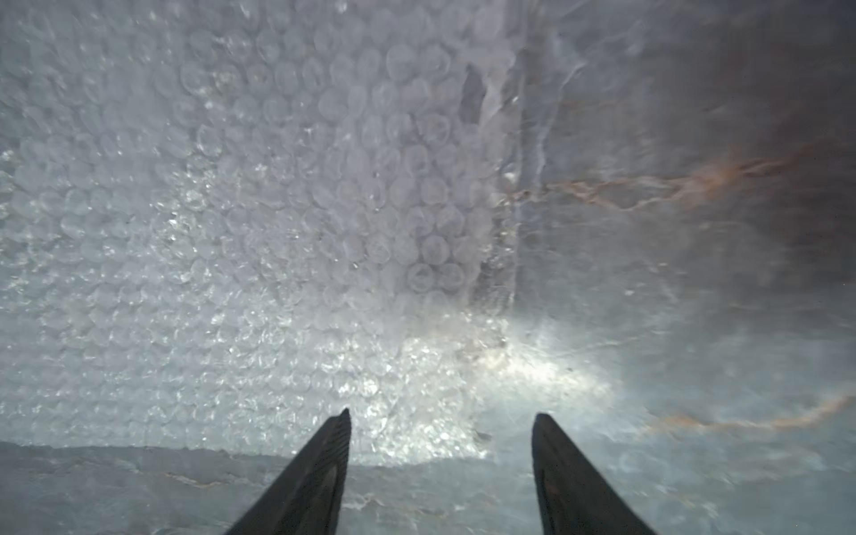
gripper move toward the bubble wrap at (x=251, y=173)	Left: 0.07 m; up: 0.06 m; forward: 0.06 m.
